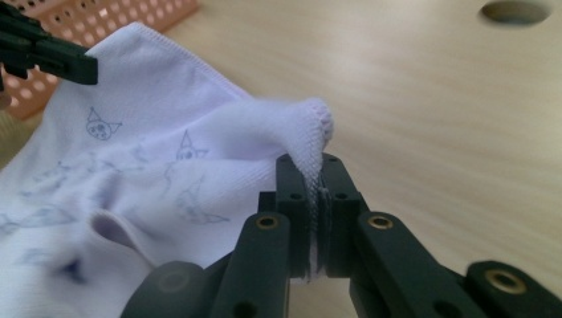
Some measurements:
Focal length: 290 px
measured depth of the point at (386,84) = 9 in.
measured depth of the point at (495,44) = 9 in.
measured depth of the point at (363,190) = 7 in.
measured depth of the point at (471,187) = 6 in.
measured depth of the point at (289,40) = 12 in.
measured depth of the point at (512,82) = 8 in.
